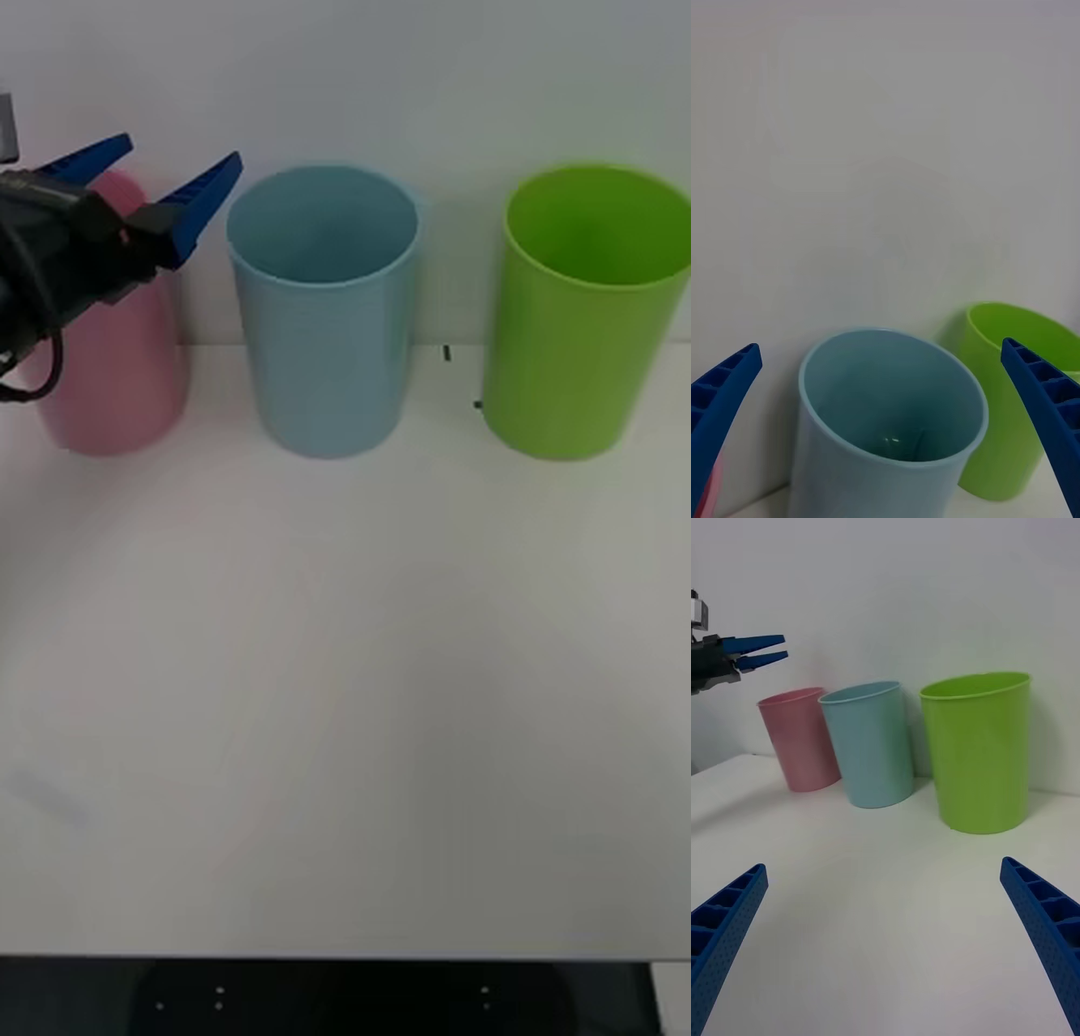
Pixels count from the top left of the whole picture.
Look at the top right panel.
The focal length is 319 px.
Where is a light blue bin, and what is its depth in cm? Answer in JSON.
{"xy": [889, 421], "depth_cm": 38.4}
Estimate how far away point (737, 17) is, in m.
0.195
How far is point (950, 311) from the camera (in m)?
0.460
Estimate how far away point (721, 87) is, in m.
0.203
